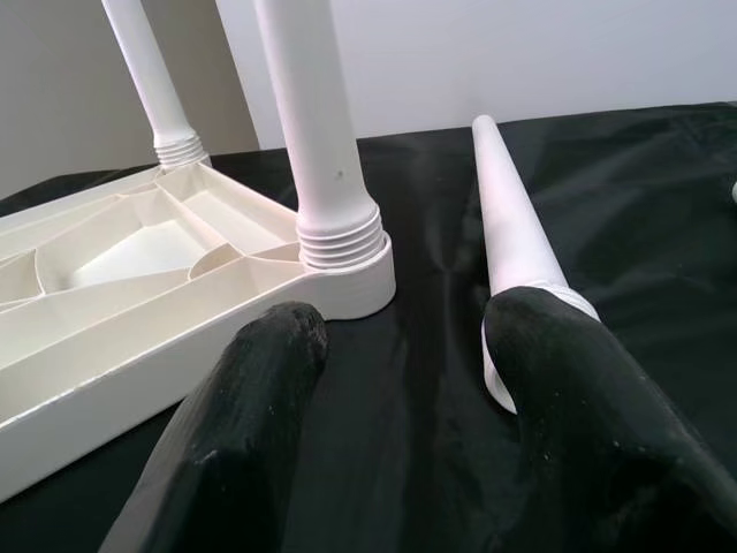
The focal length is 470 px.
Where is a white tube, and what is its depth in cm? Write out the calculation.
Position in the image: (339, 219)
Edge pixels: (284, 136), (351, 124)
Span in pixels = √((351 − 284)² + (136 − 124)²) = 68 px
Actual span ≈ 3.2 cm
Depth = focal length × actual span ÷ span in pixels = 470 × 3.2 ÷ 68 = 22.1 cm
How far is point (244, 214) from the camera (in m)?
0.391
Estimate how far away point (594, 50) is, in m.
0.462
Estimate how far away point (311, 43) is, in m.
0.197
